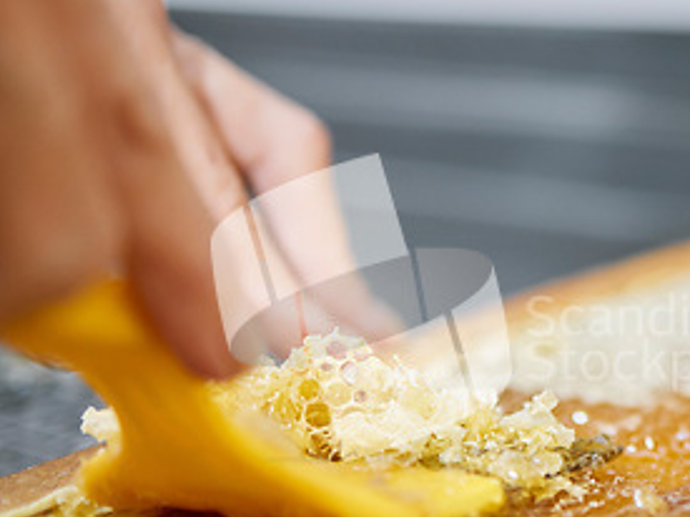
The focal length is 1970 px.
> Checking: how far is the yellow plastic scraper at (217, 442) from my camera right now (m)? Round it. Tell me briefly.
The camera sees the yellow plastic scraper at (217, 442) at a depth of 0.39 metres.
